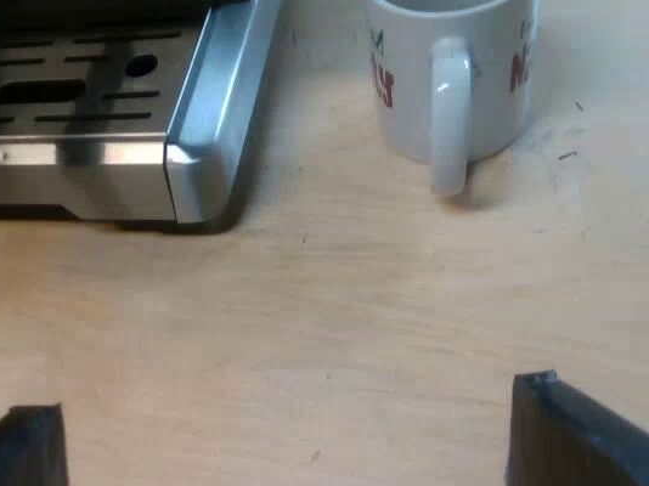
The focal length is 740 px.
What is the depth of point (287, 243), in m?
0.387
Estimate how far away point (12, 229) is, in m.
0.434
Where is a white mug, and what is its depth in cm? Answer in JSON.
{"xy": [479, 56], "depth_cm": 33.7}
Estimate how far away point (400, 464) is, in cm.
30.6
